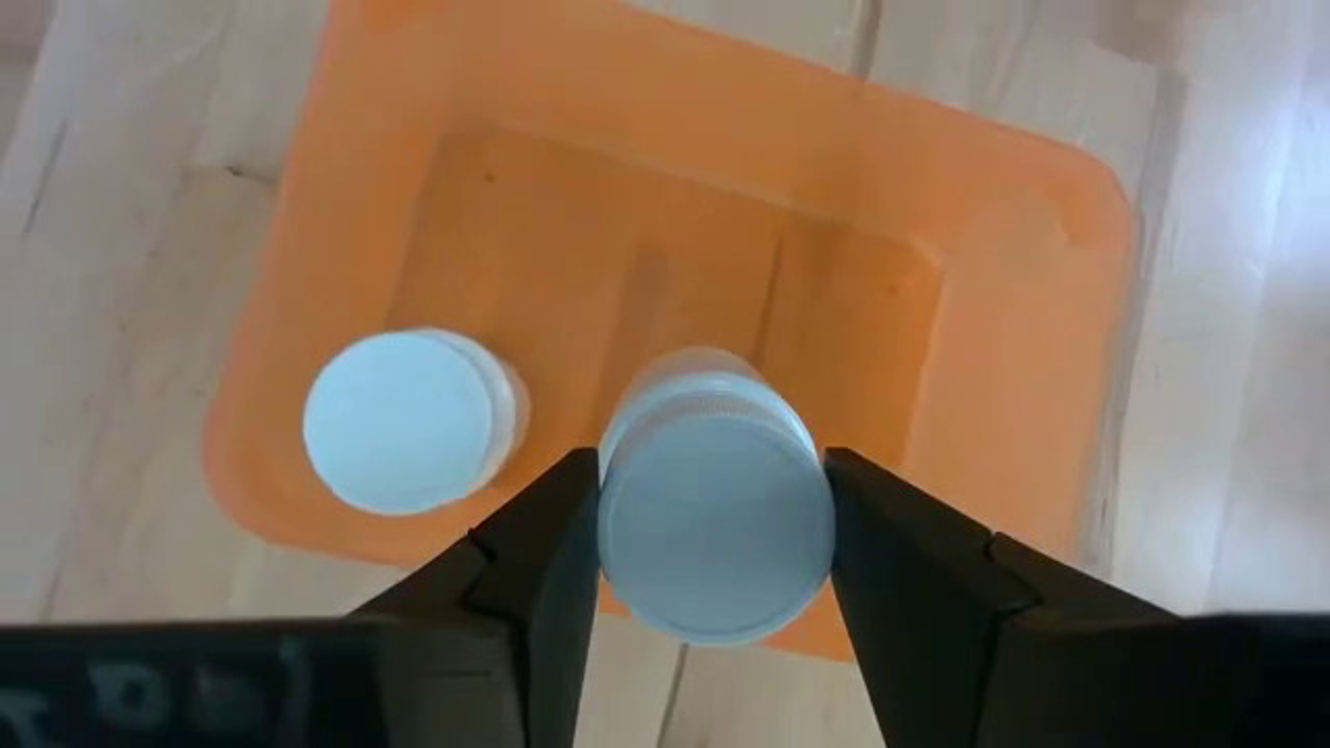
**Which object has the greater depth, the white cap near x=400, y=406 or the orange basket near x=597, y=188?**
orange basket

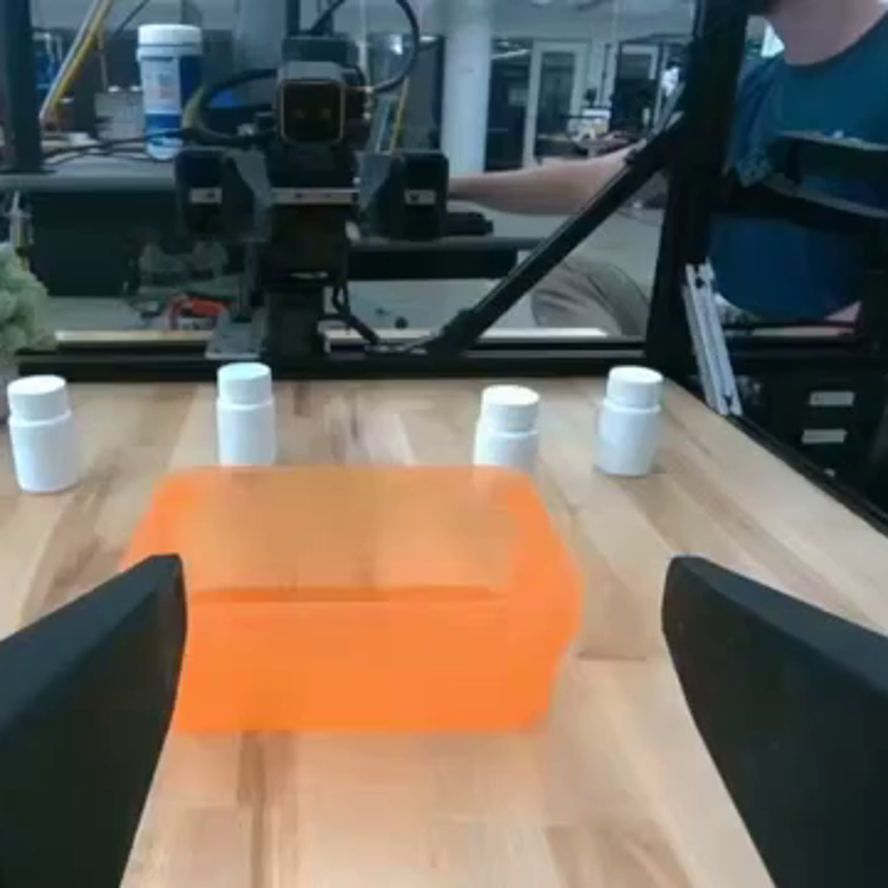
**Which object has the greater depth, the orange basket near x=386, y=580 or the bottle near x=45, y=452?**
bottle

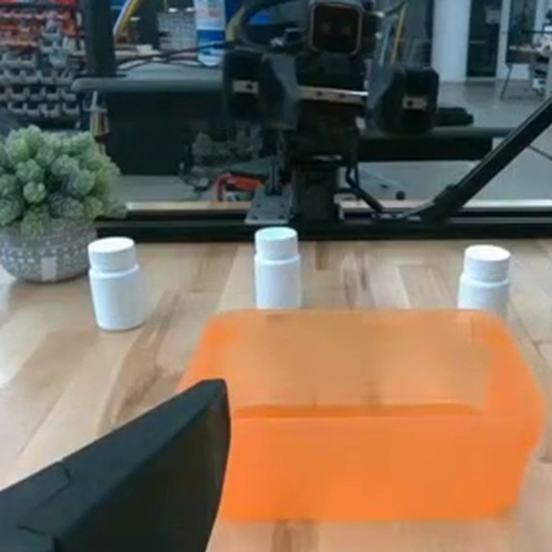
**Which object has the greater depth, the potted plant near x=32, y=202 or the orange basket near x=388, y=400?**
potted plant

